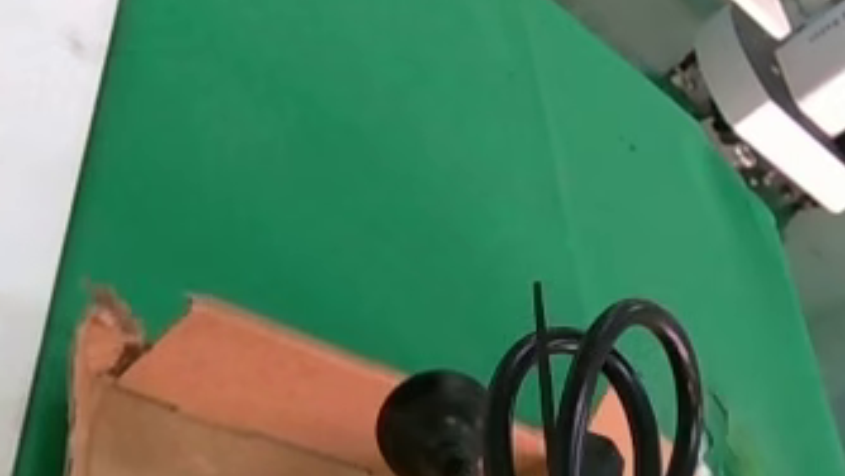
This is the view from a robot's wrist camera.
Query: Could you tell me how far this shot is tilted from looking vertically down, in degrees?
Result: 56
